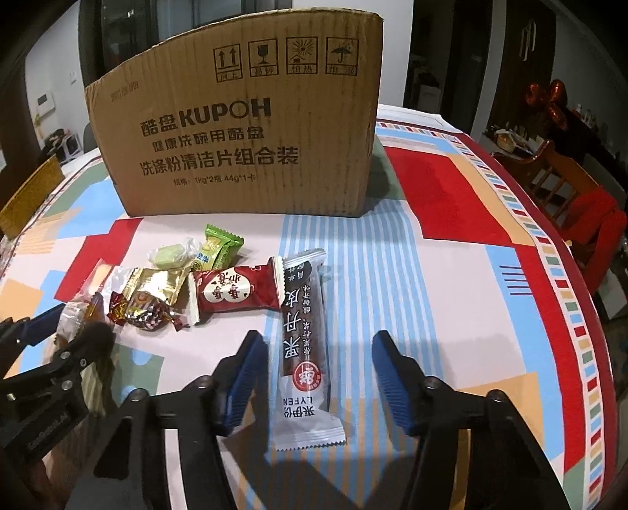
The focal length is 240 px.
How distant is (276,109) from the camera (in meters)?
0.116

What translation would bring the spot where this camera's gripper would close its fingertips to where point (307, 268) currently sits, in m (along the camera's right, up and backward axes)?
(-0.006, 0.037, 0.000)

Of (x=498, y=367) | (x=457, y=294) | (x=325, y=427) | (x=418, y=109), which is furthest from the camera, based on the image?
(x=418, y=109)

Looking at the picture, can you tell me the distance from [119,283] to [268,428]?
6.07 inches

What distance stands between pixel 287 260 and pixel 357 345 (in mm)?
64

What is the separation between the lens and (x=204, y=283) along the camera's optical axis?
0.407 ft

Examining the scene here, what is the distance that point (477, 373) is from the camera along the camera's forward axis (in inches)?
4.20

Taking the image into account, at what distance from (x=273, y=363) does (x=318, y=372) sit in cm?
3.0

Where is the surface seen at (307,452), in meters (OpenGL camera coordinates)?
(-0.004, -0.083, -0.087)

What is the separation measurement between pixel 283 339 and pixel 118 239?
194 mm

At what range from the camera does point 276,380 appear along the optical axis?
0.110 meters

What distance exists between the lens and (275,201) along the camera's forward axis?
17.2 centimetres

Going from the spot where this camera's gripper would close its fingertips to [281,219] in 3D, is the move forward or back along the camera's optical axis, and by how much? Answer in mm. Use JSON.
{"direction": "forward", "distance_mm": 50}

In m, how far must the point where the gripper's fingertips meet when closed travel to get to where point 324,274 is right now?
0.040

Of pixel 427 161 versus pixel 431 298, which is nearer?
pixel 431 298

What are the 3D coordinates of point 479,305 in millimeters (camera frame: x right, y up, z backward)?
(108, -24, -135)

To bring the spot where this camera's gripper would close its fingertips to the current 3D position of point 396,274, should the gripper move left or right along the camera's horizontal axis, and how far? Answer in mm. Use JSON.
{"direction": "right", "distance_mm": 50}

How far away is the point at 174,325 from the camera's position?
0.125 m

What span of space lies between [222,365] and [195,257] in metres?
0.098

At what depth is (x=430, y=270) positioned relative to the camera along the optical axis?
153mm

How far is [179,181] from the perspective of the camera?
15.8 centimetres

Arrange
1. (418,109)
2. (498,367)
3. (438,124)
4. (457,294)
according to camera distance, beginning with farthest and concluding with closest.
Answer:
1. (418,109)
2. (438,124)
3. (457,294)
4. (498,367)

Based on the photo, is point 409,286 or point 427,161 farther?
point 427,161

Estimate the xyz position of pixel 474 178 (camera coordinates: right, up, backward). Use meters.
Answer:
(0.200, 0.118, -0.247)

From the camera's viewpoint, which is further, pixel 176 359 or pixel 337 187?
pixel 337 187

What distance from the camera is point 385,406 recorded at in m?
0.101

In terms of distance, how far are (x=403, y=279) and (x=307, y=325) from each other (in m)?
0.072
